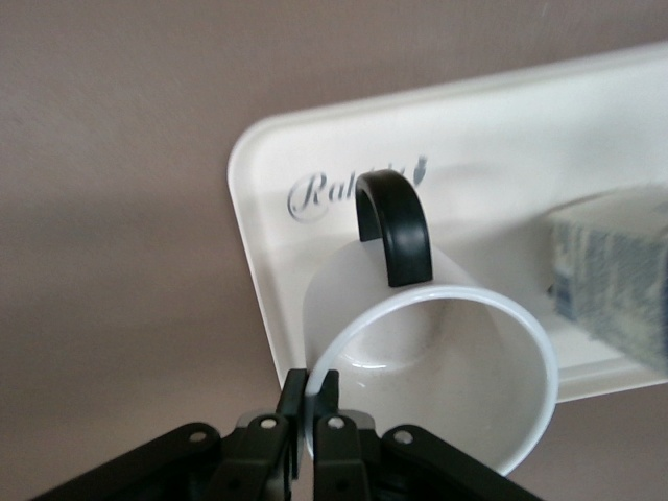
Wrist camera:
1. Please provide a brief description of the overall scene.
A black gripper is positioned at the rim of a white mug with a black handle. Behind the mug is a white tray bearing dark decorative lettering, and a blurry, pale block-shaped item with bluish-grey markings rests on the tray. The surface beneath is a plain brownish colour.
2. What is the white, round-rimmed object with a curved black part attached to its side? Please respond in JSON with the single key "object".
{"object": "mug"}
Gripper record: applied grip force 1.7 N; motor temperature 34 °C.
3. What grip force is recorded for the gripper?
The recorded grip force for the gripper is 1.7 N.
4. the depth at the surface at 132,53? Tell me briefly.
The camera is separated from the surface at 132,53 by 22 cm.
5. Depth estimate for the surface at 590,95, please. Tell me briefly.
The surface at 590,95 sits 23 cm from the camera.
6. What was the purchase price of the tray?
The purchase price of the tray cannot be determined from the photo.
